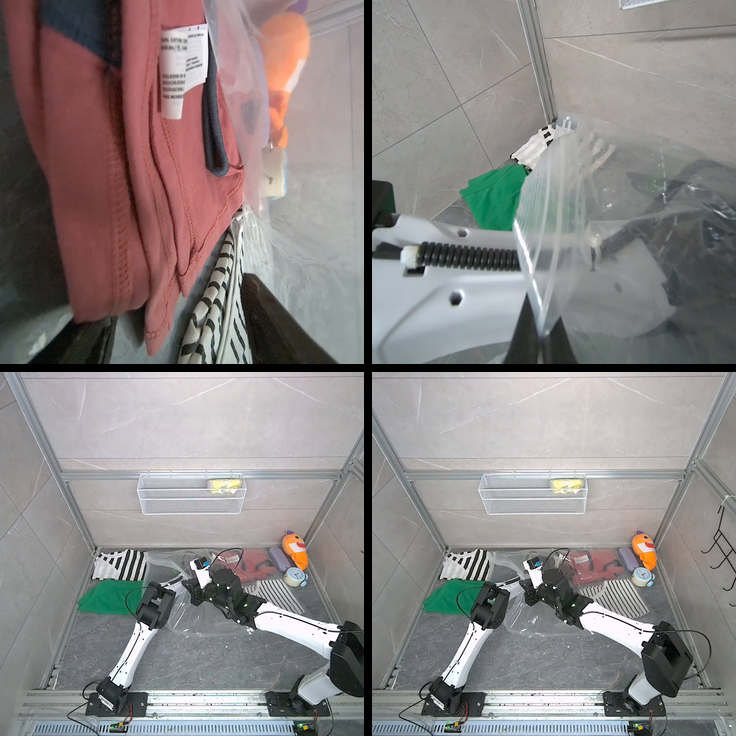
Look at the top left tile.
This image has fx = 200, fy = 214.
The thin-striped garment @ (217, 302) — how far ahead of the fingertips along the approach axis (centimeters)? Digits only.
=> 4.5
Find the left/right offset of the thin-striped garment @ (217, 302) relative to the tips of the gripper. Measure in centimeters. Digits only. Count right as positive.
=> 3.1
